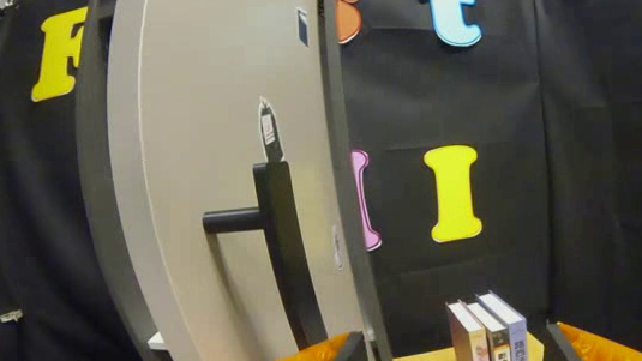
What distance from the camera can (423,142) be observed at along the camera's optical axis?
0.990 metres

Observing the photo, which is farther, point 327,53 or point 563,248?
point 563,248

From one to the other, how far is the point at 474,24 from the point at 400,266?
82.2cm

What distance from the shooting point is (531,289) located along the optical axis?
40.30 inches

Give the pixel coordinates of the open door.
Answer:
(219,126)

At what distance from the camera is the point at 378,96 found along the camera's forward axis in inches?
38.40

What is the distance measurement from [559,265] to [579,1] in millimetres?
903

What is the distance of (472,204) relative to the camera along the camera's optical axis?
1.007m

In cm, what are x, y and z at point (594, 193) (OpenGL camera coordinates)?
(71.2, -4.9, -83.1)

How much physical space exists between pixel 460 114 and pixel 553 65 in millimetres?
343

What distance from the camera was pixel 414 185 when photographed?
3.268 feet

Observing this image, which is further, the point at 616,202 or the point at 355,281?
the point at 616,202

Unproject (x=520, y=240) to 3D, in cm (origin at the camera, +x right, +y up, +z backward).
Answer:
(57.6, -21.1, -101.5)

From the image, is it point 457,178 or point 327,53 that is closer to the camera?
point 327,53

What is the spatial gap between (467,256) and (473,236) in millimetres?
66

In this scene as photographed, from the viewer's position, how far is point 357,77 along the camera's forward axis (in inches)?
38.09

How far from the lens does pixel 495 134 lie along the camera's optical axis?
99.6 centimetres

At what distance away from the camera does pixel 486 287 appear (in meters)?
1.023
